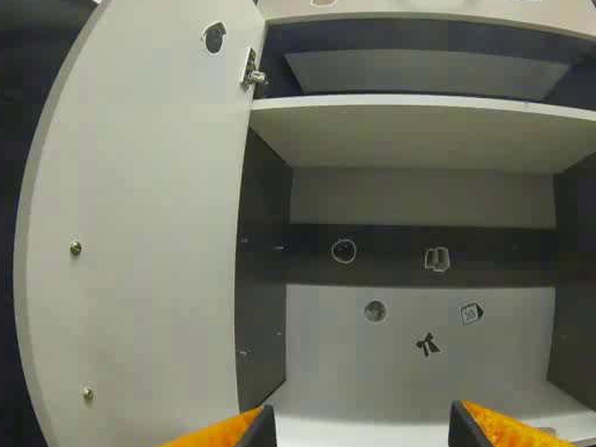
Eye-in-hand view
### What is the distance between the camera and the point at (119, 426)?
Approx. 18 cm

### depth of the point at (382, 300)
Approx. 55 cm

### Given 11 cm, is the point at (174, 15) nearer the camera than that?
No

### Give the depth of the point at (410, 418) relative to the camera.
Approx. 36 cm

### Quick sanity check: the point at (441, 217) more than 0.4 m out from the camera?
Yes

